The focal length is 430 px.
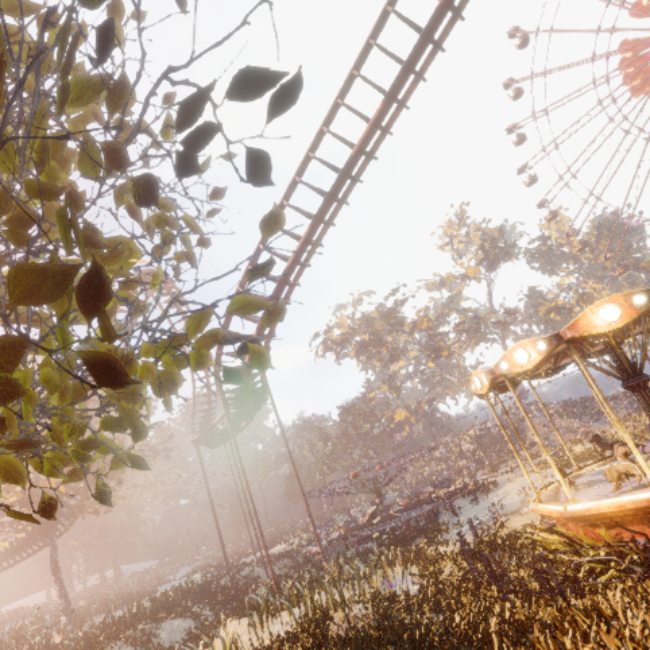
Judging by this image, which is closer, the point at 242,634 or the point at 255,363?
the point at 255,363

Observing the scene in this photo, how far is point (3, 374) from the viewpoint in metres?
1.42

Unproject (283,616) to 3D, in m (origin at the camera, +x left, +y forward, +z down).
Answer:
(1.35, 13.89, 9.46)

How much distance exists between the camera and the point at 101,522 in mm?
68049

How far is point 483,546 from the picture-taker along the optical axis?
14.7 meters

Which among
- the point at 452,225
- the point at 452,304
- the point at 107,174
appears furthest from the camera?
the point at 452,225

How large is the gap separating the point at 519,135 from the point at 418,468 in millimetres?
48073

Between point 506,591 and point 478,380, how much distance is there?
5.38m

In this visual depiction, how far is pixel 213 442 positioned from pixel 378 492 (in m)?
12.0

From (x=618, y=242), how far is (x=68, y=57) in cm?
8064

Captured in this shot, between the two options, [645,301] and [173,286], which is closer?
[645,301]

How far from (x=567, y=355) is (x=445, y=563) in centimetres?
847

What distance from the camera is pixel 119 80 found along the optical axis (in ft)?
5.81

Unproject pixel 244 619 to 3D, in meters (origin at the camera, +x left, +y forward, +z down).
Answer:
(3.16, 16.75, 11.54)

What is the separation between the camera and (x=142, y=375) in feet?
7.36

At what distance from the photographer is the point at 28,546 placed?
3231 cm

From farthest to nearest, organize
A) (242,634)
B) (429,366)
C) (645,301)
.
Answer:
(429,366), (242,634), (645,301)

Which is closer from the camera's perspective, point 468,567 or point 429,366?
point 468,567

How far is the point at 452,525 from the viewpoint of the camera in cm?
2250

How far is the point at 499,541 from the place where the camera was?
48.4 feet

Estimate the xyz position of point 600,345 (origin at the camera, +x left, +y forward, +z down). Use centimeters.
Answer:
(-905, 1440, 69)

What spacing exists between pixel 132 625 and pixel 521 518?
18.3 metres

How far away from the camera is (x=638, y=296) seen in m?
8.98
